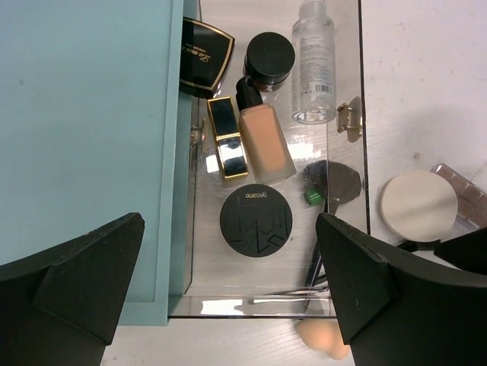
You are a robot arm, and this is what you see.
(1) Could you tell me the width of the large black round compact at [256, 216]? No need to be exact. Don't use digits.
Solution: Six centimetres
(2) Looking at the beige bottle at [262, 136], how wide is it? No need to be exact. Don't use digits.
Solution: Three centimetres
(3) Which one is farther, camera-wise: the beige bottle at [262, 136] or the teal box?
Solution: The beige bottle
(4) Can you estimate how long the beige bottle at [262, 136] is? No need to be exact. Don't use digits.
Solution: Ten centimetres
